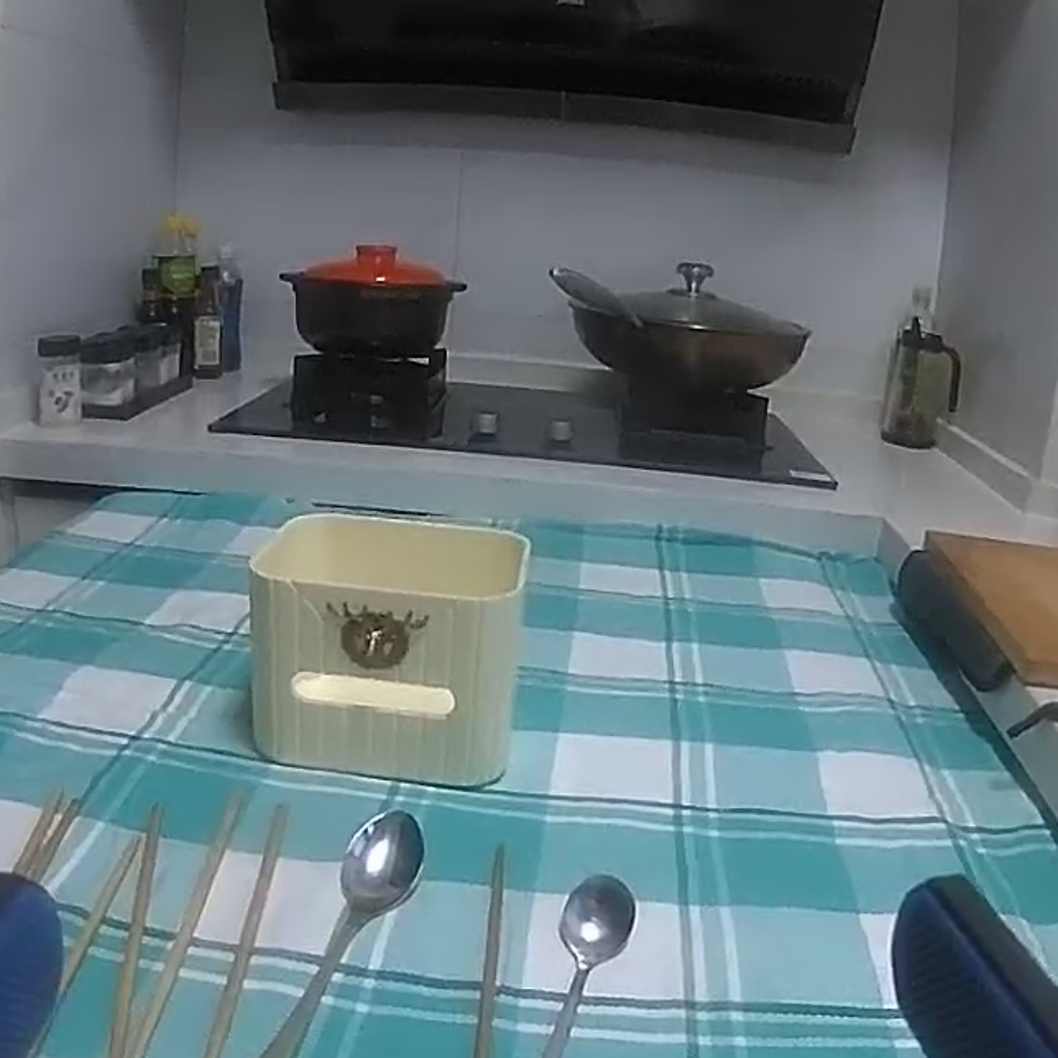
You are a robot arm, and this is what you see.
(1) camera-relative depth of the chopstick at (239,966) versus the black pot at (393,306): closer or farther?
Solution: closer
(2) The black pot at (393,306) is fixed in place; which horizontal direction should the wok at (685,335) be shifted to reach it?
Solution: left
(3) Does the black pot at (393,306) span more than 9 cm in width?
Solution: yes
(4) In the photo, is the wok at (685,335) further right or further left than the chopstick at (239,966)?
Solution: right
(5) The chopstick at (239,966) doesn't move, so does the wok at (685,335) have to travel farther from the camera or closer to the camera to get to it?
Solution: closer
